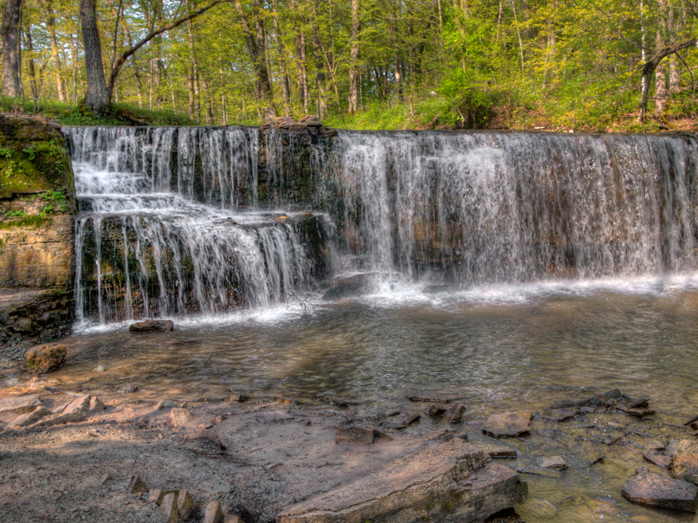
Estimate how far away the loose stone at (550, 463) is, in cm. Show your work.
Opposite edges: (536, 463), (566, 463)
Actual span ≈ 20.5 cm
Span in the image = 566 − 536 = 30 px
Focal length ≈ 480 px
Distance from the camera = focal length × actual span / span in the image = 480 × 20.5 / 30 = 328.0 cm
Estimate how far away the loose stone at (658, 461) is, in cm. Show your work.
Opposite edges: (643, 453), (671, 464)
Actual span ≈ 21.2 cm
Span in the image = √((671 − 643)² + (464 − 453)²) = 30 px
Distance from the camera = focal length × actual span / span in the image = 480 × 21.2 / 30 = 339.2 cm
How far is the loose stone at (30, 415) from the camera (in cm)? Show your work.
Opposite edges: (7, 428), (46, 408)
Actual span ≈ 30.7 cm
Span in the image = √((46 − 7)² + (428 − 408)²) = 44 px
Distance from the camera = focal length × actual span / span in the image = 480 × 30.7 / 44 = 334.9 cm
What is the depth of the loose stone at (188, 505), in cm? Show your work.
Opposite edges: (182, 489), (186, 519)
Actual span ≈ 15.0 cm
Span in the image = √((186 − 182)² + (519 − 489)²) = 30 px
Distance from the camera = focal length × actual span / span in the image = 480 × 15.0 / 30 = 240.0 cm
